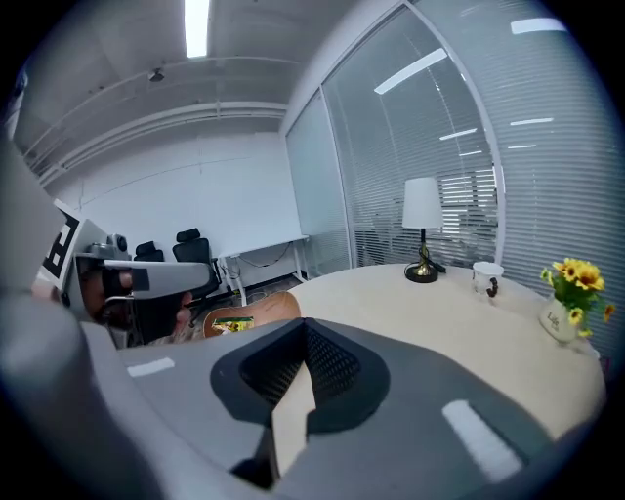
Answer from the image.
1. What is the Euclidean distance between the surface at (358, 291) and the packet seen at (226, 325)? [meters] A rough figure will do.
0.45
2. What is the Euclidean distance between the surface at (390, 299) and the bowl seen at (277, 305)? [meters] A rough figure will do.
0.36
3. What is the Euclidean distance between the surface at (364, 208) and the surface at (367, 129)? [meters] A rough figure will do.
0.59
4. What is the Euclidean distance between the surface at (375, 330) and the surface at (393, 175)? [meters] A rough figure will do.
0.90
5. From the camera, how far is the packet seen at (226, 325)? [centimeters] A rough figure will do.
33
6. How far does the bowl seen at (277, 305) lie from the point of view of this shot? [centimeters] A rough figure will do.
41
